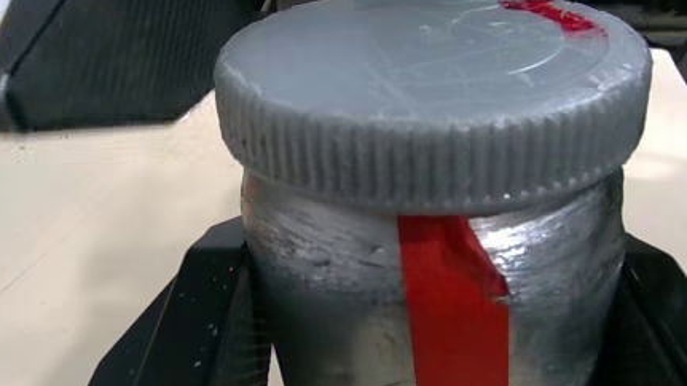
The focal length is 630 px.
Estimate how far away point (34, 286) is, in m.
0.330
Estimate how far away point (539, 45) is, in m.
0.070
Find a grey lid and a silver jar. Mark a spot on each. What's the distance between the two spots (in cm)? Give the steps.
Grey lid: pixel (423, 101), depth ≈ 6.0 cm
Silver jar: pixel (480, 114), depth ≈ 5.7 cm
Gap in the image plane ≈ 0.5 cm
Depth gap = 6.0 − 5.7 = 0.3 cm
Straight-line distance = √(gap in the image plane² + depth gap²) = √(0.5² + 0.3²) = 0.6 cm
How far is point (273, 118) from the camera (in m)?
0.061
